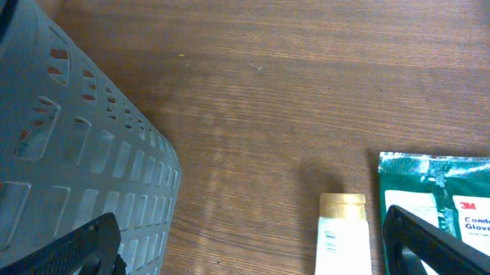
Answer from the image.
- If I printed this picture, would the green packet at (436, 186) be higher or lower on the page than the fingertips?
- In the picture, the green packet at (436, 186) appears higher than the fingertips.
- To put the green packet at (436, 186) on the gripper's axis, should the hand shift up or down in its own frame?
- The gripper should go down.
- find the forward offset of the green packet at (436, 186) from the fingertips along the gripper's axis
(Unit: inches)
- About 6.1 inches, forward only.
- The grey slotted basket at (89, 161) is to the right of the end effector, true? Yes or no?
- No
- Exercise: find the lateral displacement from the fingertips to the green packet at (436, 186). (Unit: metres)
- Should be 0.216 metres to the right.
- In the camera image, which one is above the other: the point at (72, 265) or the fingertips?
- The fingertips appear above the point at (72, 265) in the camera image.
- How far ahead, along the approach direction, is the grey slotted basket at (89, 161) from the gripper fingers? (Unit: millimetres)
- 54 millimetres along the approach axis.
